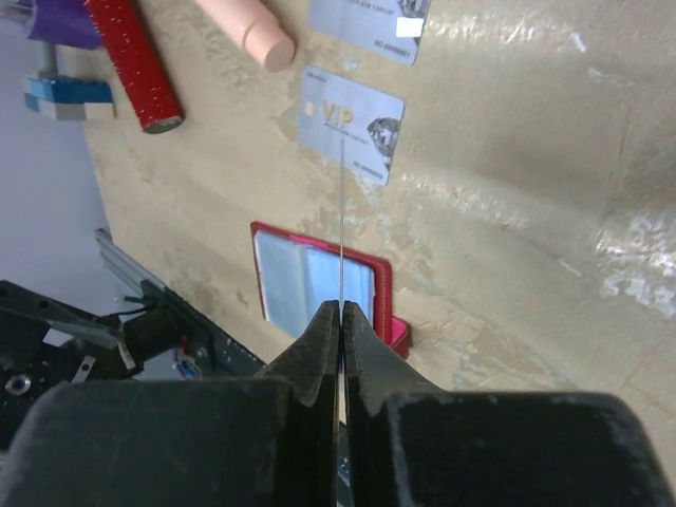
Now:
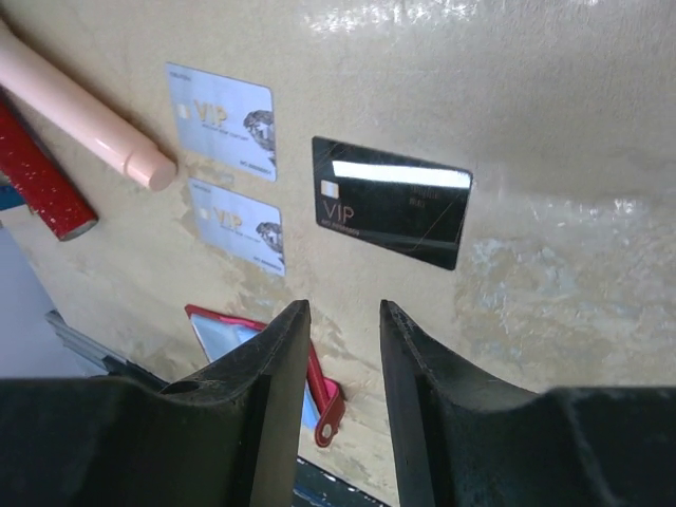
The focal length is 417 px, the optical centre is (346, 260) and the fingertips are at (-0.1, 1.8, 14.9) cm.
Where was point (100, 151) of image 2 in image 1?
[223, 15]
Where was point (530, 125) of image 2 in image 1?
out of view
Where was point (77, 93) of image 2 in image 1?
out of view
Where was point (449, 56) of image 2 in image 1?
out of view
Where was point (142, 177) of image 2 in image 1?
[259, 51]
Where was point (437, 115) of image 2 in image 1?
out of view
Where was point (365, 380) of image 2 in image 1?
[444, 322]
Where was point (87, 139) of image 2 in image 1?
[211, 3]
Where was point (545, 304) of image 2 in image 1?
out of view
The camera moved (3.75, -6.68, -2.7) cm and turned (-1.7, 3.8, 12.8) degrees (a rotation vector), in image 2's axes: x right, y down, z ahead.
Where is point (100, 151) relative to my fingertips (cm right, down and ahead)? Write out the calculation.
In image 1: (223, 15)
Lens distortion: small
With the camera's turn undone = (223, 15) rotated by (1.7, -3.8, -12.8) degrees = (135, 30)
Parallax in y = 30 - 151 = -121 px
Pixels from centre = 30 - 260 = -230 px
Depth = (focal length · move down - pixels from centre · move ahead) / parallax = (417 · (-6.68) - (-230) · (-2.7)) / (-121) = (-2785.56 - 621) / (-121) = -3406.56 / (-121) = 28.2 cm
Right of the camera ≈ -16.8 cm
Down from the camera ≈ -7.4 cm
Offset = (right, down, depth) - fingertips = (-16.8, -7.4, 28.2) - (-0.1, 1.8, 14.9) = (-16.7, -9.2, 13.3) cm
Would the fingertips close on that exact spot? no
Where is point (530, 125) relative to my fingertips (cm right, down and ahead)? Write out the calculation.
In image 1: out of view, so can't triangulate
Depth ≈ 15.3 cm
Right of the camera = (x - centre x) · depth / focal length = (530 - 346) · 15.3 / 417 = 6.8 cm
Down from the camera = (y - centre y) · depth / focal length = (125 - 260) · 15.3 / 417 = -5.0 cm
Offset = (right, down, depth) - fingertips = (6.8, -5.0, 15.3) - (-0.1, 1.8, 14.9) = (6.9, -6.8, 0.4) cm
Would the fingertips close on that exact spot? no
